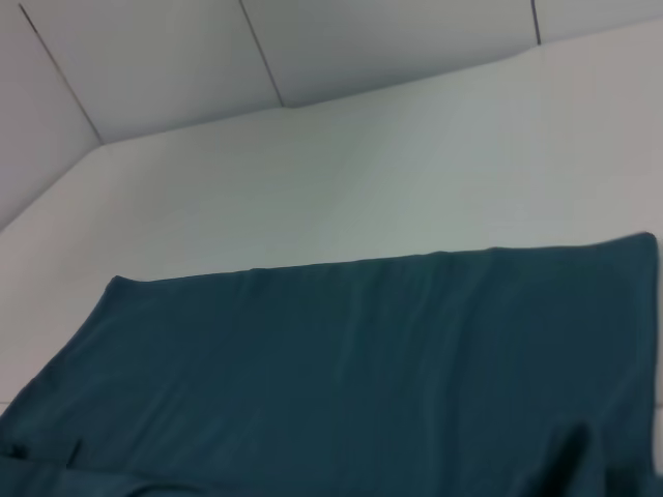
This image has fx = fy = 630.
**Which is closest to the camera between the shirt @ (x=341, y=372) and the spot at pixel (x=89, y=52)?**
The shirt @ (x=341, y=372).

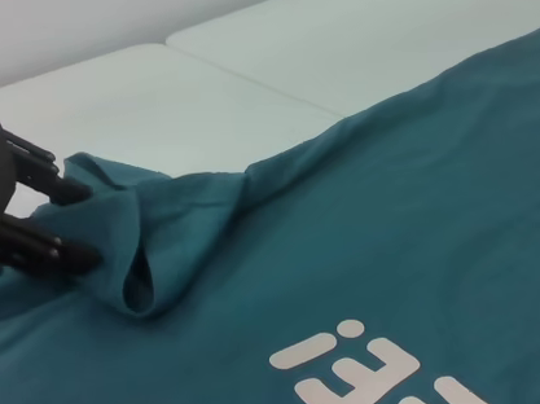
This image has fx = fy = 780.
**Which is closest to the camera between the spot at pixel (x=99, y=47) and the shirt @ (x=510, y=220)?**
The shirt @ (x=510, y=220).

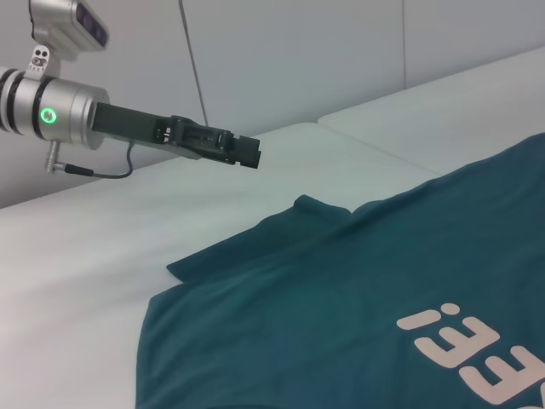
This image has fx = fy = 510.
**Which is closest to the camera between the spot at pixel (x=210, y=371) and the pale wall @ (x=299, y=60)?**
The spot at pixel (x=210, y=371).

